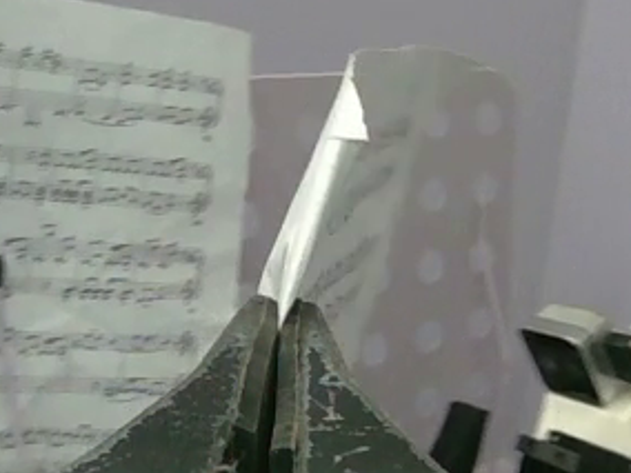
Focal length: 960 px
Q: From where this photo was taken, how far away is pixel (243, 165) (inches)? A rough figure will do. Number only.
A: 18
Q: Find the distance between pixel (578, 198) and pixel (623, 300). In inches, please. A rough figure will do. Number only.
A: 5
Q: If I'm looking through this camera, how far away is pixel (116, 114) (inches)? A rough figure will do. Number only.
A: 17
